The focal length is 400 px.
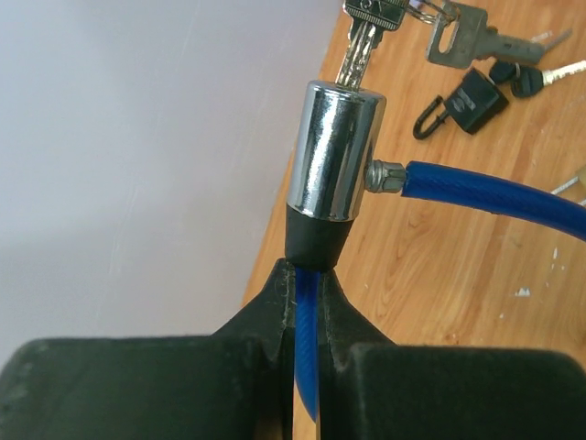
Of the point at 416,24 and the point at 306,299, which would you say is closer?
the point at 306,299

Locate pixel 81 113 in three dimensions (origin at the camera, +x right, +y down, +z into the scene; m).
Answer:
(-0.295, -0.149, 0.562)

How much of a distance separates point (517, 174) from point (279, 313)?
13.81 inches

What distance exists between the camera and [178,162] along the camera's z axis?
64.3cm

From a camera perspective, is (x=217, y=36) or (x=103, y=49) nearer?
(x=103, y=49)

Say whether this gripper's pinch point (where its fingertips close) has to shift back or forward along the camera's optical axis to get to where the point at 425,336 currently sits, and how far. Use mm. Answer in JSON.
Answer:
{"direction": "forward", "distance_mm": 251}

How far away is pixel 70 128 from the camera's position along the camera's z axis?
22.04 inches

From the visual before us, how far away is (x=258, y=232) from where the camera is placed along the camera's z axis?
2.432 feet

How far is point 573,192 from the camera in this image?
31.8cm

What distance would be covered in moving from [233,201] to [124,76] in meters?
0.255

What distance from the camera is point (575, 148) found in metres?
0.326

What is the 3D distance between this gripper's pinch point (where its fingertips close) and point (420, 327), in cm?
30.4

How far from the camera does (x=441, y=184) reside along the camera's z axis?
0.131 m

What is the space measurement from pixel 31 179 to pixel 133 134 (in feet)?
0.483

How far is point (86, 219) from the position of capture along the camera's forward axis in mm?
594

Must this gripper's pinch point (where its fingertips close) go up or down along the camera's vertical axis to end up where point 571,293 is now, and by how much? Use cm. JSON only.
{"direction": "down", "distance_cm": 3.8}

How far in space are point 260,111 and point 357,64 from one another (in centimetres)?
59.7

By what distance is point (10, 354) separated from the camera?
57.9 centimetres

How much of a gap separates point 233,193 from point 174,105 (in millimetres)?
172

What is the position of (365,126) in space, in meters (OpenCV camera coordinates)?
(0.021, -0.027, 0.116)

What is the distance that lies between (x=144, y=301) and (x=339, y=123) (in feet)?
2.055

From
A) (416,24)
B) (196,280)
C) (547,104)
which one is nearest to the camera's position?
(547,104)

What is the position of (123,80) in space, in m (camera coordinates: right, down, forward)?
(-0.244, -0.201, 0.579)

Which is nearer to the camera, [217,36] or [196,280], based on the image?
[217,36]

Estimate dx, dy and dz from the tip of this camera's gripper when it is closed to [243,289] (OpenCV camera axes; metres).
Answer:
(-0.099, 0.110, 0.601)

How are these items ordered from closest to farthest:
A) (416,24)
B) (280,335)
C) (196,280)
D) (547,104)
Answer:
1. (280,335)
2. (547,104)
3. (416,24)
4. (196,280)

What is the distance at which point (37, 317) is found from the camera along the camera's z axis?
1.926 ft
